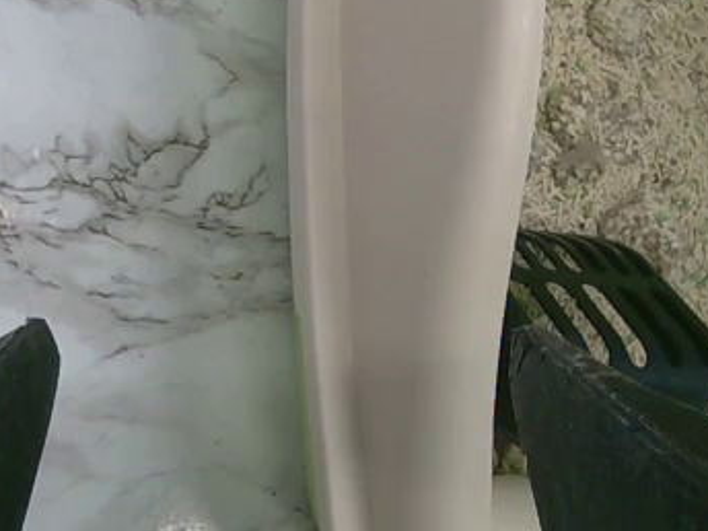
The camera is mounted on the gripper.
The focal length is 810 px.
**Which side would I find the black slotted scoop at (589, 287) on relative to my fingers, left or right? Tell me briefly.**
In this image, the black slotted scoop at (589, 287) sits on the gripper's right.

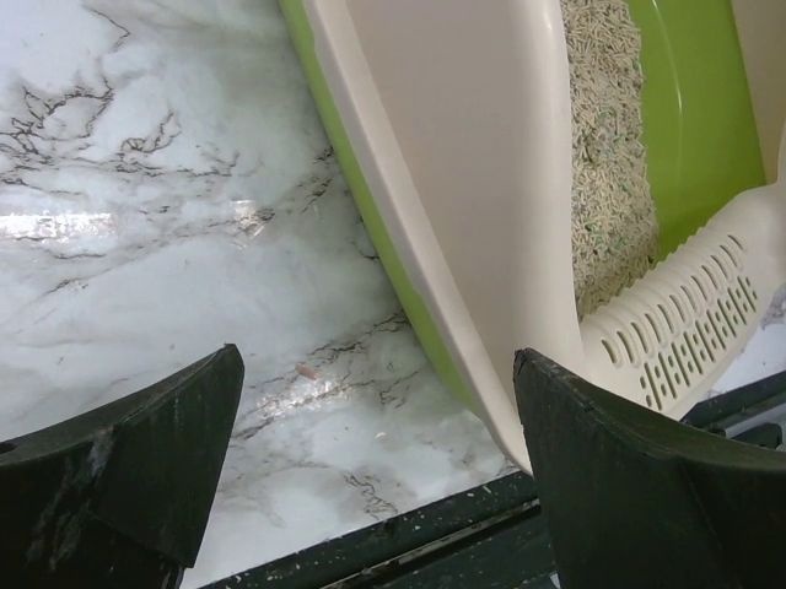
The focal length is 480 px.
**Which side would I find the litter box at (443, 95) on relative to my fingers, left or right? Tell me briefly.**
In this image, the litter box at (443, 95) sits on the gripper's right.

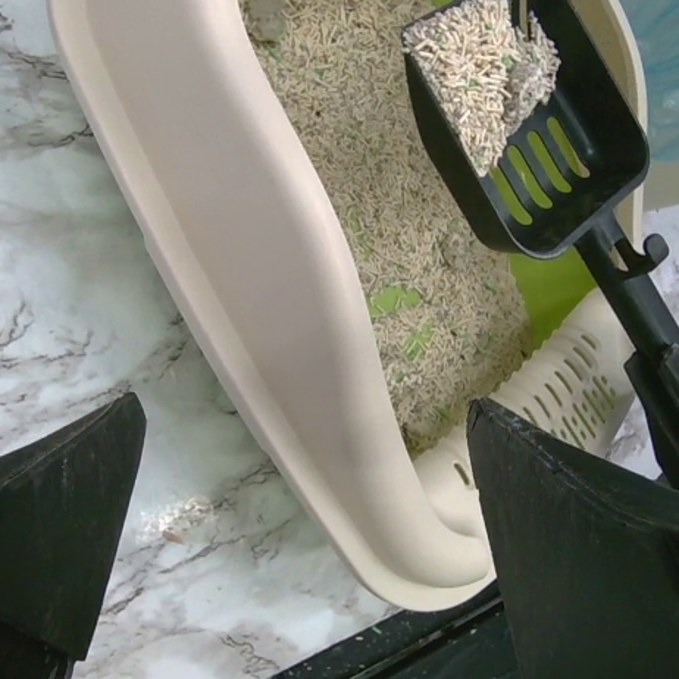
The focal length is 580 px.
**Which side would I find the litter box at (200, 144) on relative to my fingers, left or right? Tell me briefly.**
In this image, the litter box at (200, 144) sits on the gripper's left.

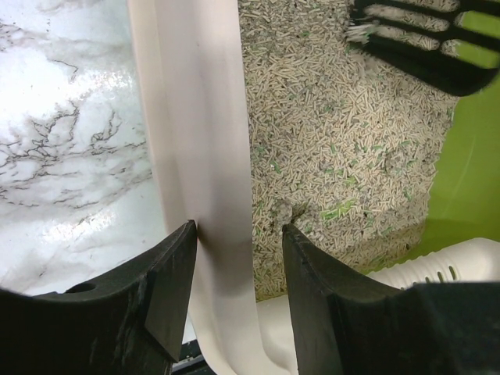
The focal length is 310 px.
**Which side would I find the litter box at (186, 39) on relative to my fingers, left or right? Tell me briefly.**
In this image, the litter box at (186, 39) sits on the gripper's left.

